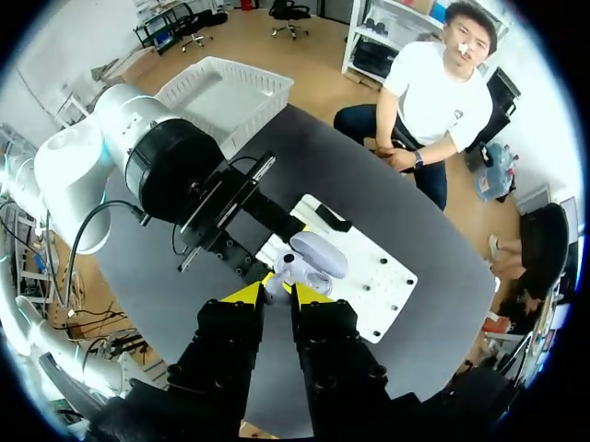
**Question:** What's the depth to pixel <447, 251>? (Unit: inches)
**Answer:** About 13.2 inches.

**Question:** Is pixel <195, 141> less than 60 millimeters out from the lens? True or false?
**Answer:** False.

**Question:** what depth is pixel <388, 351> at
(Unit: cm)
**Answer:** About 28.6 centimeters.

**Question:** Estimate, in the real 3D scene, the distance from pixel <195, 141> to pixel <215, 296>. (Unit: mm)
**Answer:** About 312 millimeters.

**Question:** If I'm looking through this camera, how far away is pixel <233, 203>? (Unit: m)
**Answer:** About 0.159 meters.

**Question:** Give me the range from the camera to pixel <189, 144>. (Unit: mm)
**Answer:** About 99 millimeters.

